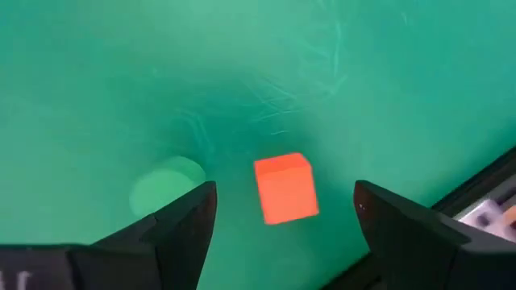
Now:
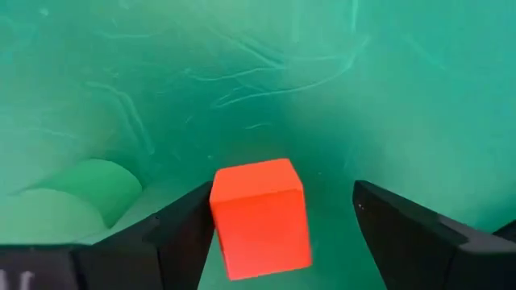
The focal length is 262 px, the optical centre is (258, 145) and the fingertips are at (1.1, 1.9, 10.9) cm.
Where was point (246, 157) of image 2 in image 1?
[271, 152]
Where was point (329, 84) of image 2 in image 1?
[322, 105]
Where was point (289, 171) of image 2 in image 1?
[301, 160]
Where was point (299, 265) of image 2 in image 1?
[310, 213]
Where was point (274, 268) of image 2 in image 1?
[294, 216]
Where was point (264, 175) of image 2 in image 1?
[285, 160]
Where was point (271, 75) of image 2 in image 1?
[286, 101]
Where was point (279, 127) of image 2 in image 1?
[292, 132]
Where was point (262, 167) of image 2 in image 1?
[283, 157]
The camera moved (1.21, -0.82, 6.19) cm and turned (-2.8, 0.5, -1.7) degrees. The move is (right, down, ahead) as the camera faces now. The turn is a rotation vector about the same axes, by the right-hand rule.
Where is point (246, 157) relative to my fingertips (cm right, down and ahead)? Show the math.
Same point in image 1: (271, 152)
Lens distortion: small
Without the rotation = (271, 152) rotated by (2.8, -0.5, 1.7) degrees = (269, 140)
Disparity in x = 269 - 246 = 23 px
Pixels from centre = 269 - 258 = 11 px
Depth = (focal length * move right - pixels from centre * move ahead) / disparity = (262 * 1.21 - 11 * 6.19) / 23 = (317.02 - 68.09) / 23 = 248.93 / 23 = 10.8 cm
Right of the camera = (x - centre x) * depth / focal length = (246 - 258) * 10.8 / 262 = -0.5 cm
Down from the camera = (y - centre y) * depth / focal length = (157 - 145) * 10.8 / 262 = 0.5 cm
Offset = (right, down, depth) - fingertips = (-0.5, 0.5, 10.8) - (1.1, 1.9, 10.9) = (-1.6, -1.4, -0.1) cm
Would closing now pinch that exact spot? maybe
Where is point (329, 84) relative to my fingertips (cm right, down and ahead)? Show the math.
Same point in image 1: (322, 105)
Lens distortion: small
Without the rotation = (322, 105) rotated by (2.8, -0.5, 1.7) degrees = (321, 94)
Disparity in y = 94 - 84 = 10 px
Pixels from centre = 94 - 145 = -51 px
Depth = (focal length * move down - pixels from centre * move ahead) / disparity = (262 * (-0.82) - (-51) * 6.19) / 10 = (-214.84 - (-315.69)) / 10 = 100.85 / 10 = 10.1 cm
Right of the camera = (x - centre x) * depth / focal length = (329 - 258) * 10.1 / 262 = 2.7 cm
Down from the camera = (y - centre y) * depth / focal length = (84 - 145) * 10.1 / 262 = -2.4 cm
Offset = (right, down, depth) - fingertips = (2.7, -2.4, 10.1) - (1.1, 1.9, 10.9) = (1.6, -4.3, -0.8) cm
Would closing now pinch that exact spot? no
